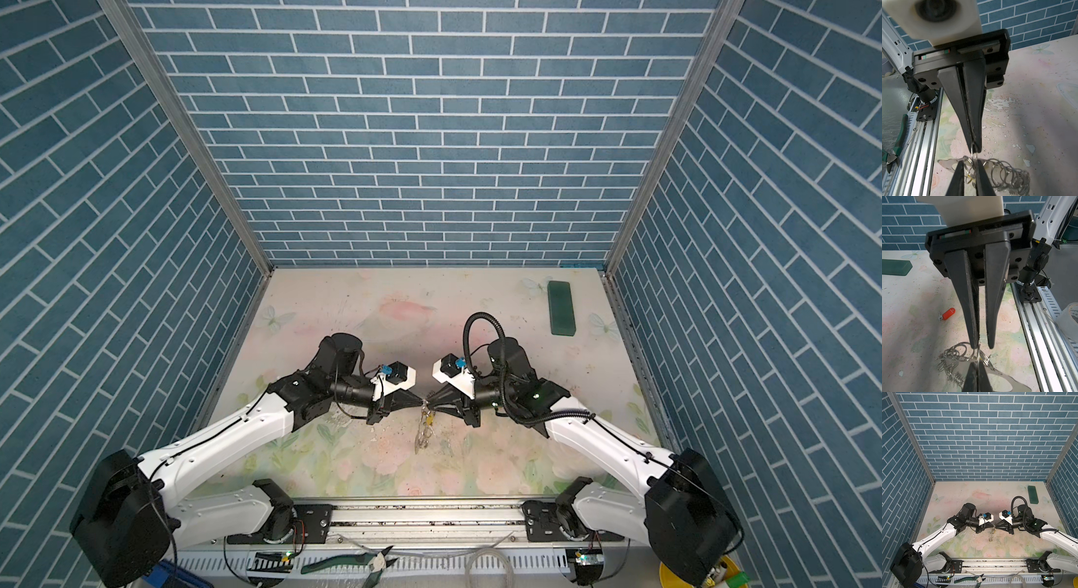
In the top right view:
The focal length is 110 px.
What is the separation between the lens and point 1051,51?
22.18 inches

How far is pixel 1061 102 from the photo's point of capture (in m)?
0.362

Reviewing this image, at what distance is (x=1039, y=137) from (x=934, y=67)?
300mm

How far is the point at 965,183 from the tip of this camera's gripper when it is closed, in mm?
198

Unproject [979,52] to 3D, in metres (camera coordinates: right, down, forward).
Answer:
(-0.001, -0.037, 0.100)

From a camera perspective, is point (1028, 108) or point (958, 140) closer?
point (958, 140)

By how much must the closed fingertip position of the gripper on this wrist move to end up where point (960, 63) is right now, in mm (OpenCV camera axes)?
(-6, -82, 5)

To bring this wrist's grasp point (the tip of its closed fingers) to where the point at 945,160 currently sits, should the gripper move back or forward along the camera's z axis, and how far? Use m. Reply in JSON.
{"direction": "forward", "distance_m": 0.188}

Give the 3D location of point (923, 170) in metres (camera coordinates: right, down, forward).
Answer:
(-0.150, 0.179, 0.268)

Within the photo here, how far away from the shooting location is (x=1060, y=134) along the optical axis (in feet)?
0.971

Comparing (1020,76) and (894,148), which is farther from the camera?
(1020,76)

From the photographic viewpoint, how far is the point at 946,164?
27.2 centimetres

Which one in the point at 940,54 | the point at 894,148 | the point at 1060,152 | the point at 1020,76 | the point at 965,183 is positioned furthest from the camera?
the point at 1020,76

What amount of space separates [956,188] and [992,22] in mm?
661

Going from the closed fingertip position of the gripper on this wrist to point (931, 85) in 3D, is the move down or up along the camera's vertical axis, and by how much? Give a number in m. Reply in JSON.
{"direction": "up", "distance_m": 0.067}

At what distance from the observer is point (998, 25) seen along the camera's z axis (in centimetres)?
59.3

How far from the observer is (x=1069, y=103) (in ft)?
1.167

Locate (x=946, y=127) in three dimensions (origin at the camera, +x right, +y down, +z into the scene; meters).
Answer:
(-0.109, 0.091, 0.347)

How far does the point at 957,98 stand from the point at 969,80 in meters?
0.017

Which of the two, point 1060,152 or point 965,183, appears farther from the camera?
point 1060,152

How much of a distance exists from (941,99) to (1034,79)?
1.205 ft

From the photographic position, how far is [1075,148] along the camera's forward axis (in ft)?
0.890

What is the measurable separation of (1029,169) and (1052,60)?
0.438 metres

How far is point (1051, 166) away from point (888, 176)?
1.316 ft

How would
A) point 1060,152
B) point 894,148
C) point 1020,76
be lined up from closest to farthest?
1. point 1060,152
2. point 894,148
3. point 1020,76

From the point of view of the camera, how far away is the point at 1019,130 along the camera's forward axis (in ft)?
1.028

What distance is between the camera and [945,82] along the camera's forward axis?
0.303 ft
